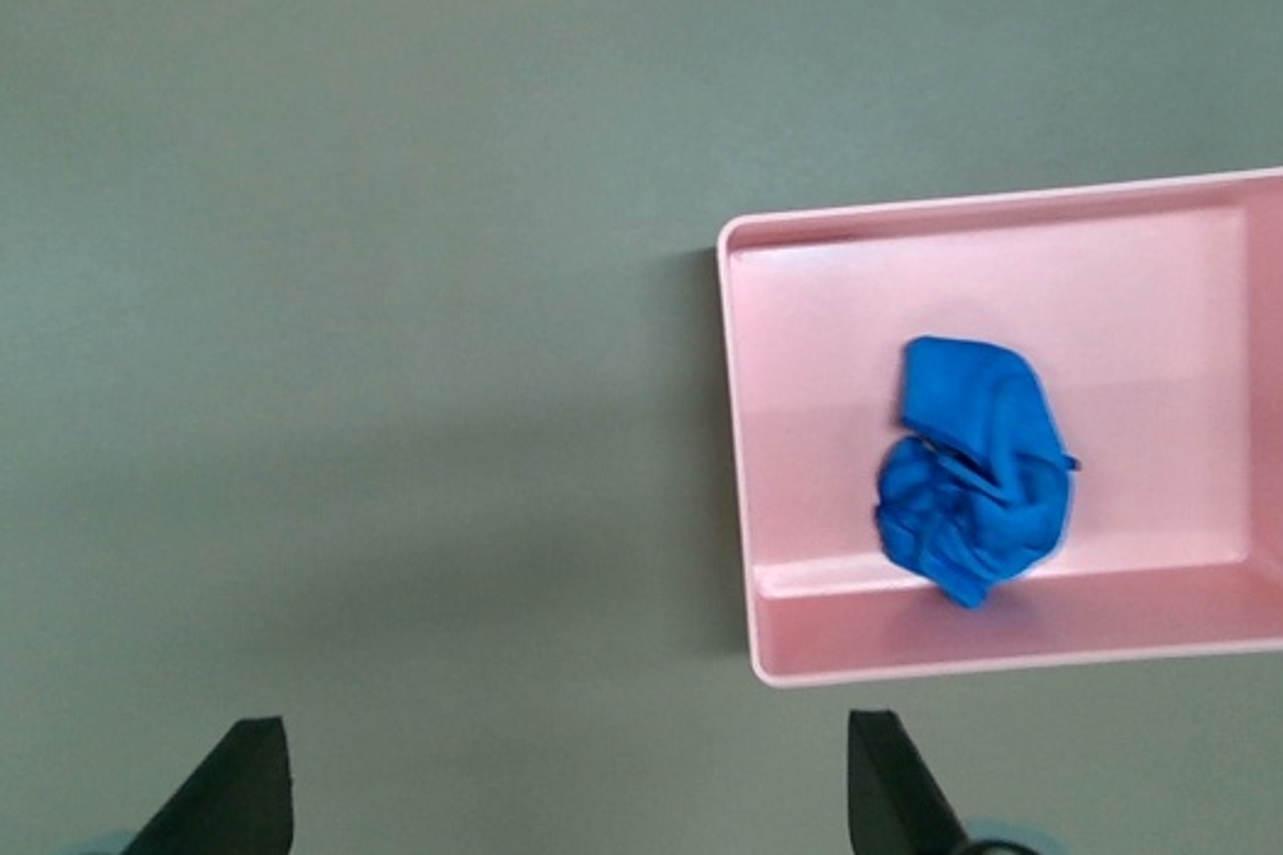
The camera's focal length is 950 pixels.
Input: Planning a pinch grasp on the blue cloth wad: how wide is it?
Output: 3.9 inches
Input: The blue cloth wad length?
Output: 5.7 inches
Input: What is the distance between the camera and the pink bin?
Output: 21.4 inches
